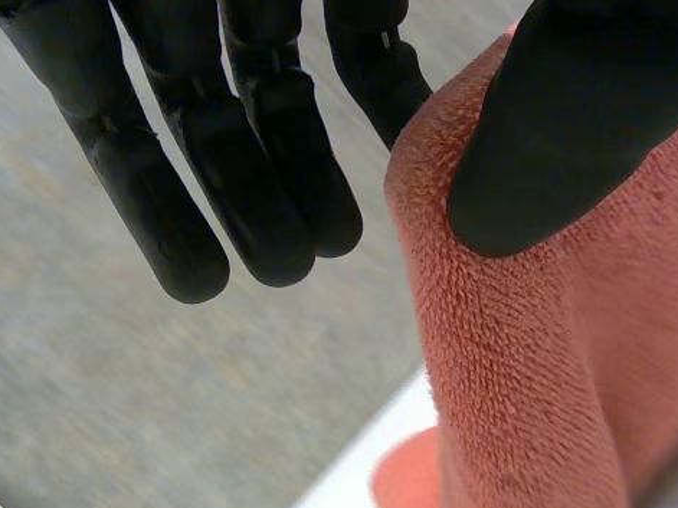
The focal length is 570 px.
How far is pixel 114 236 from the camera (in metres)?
0.599

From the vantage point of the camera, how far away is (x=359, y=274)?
0.634 metres

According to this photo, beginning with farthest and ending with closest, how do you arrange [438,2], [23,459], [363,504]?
[438,2]
[23,459]
[363,504]

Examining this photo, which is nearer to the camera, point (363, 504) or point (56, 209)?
point (363, 504)

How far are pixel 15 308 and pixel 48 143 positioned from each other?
6.90 inches

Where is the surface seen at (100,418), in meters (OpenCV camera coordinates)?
(-0.252, 0.173, 0.585)

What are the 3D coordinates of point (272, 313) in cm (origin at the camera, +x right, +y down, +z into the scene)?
(-7.2, 6.5, 61.8)

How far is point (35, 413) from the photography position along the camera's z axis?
0.576 metres

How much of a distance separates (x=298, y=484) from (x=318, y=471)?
0.026 m

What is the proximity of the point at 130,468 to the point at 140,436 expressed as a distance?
0.035 meters

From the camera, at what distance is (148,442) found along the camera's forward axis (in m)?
0.590

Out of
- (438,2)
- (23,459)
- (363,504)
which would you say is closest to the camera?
(363,504)

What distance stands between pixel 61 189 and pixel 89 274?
93mm

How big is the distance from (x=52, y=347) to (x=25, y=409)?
0.229ft

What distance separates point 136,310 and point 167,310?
3.3 centimetres

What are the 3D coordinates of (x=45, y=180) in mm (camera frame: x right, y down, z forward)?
(-305, -76, 593)

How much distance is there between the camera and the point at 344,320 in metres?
0.629

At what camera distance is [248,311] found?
2.015 ft

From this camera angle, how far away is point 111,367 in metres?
0.590

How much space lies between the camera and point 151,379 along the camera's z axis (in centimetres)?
59.5

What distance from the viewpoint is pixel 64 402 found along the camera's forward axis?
0.581 m

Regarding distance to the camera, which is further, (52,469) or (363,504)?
(52,469)

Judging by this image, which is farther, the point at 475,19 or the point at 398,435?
the point at 475,19
